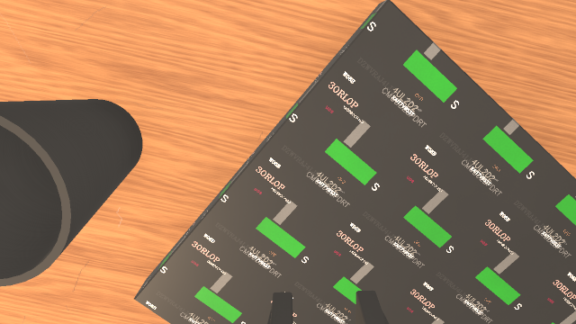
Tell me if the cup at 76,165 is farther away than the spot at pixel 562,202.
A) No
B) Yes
A
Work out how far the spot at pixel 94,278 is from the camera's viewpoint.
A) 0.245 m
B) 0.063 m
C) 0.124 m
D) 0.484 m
A
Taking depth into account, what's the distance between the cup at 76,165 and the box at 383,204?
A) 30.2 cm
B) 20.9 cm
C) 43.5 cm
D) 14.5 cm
D
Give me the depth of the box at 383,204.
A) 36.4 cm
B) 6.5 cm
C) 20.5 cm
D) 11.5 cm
C
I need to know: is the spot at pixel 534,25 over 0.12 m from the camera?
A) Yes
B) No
A
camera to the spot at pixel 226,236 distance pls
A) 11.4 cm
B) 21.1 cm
B
